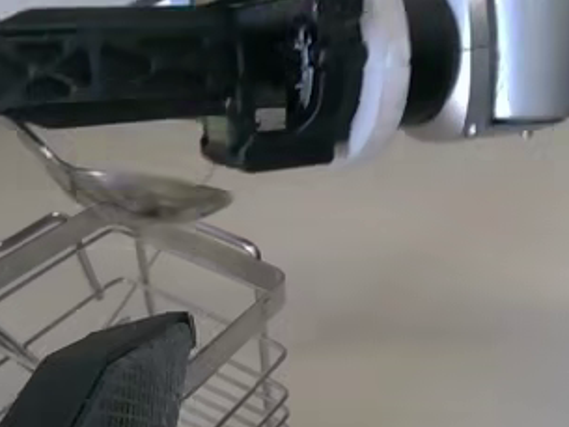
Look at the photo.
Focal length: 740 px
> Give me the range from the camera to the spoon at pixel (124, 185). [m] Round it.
Close to 0.27 metres.
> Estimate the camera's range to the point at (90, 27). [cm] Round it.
It's 18 centimetres away.
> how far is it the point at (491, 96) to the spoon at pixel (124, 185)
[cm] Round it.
It's about 13 centimetres.
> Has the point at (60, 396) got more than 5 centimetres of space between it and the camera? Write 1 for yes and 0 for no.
1
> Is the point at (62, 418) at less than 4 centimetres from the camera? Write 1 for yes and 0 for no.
0
